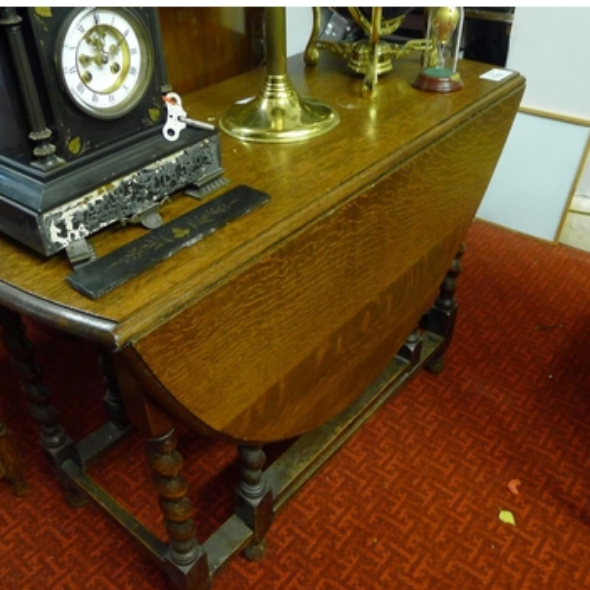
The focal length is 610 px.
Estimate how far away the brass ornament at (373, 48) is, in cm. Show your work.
Edge pixels: (305, 48), (426, 48)
Physical size ≈ 25.8 cm
Size in pixels = 426 - 305 = 121 px
Distance = focal length · physical size / size in pixels = 610 · 25.8 / 121 = 130.1 cm
